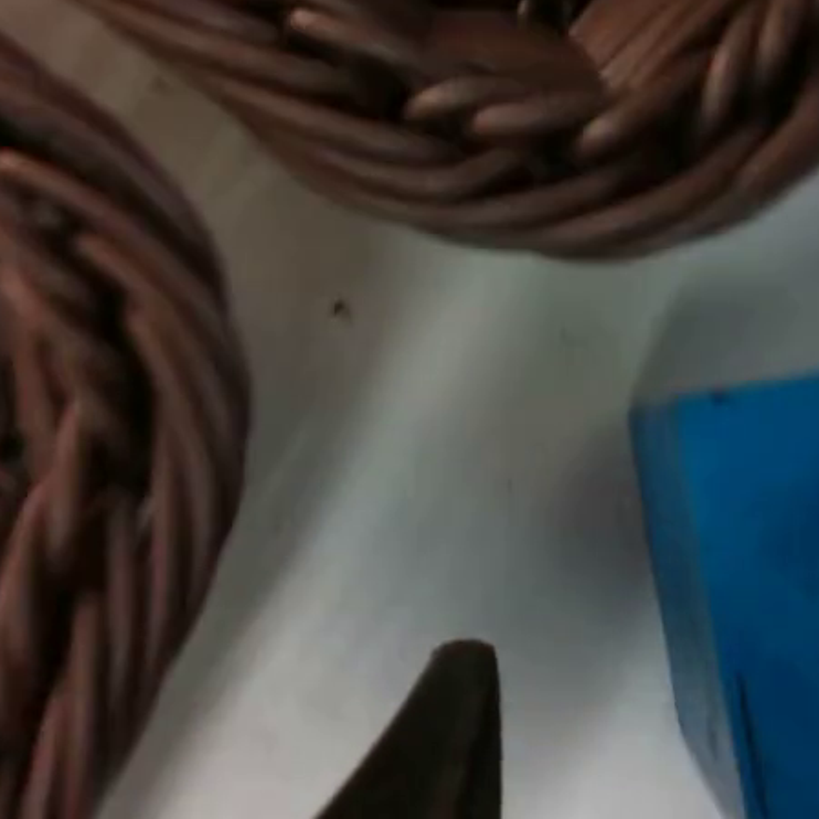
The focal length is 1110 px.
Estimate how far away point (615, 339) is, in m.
0.17
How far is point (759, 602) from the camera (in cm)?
11.3
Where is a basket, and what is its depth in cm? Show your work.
Location: (108, 390)
Opposite edges: (108, 117), (108, 779)
Size in pixels = 779 - 117 = 662 px
True size: about 5.9 cm
Depth = focal length * true size / size in pixels = 1110 * 5.9 / 662 = 9.9 cm
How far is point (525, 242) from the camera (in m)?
0.10
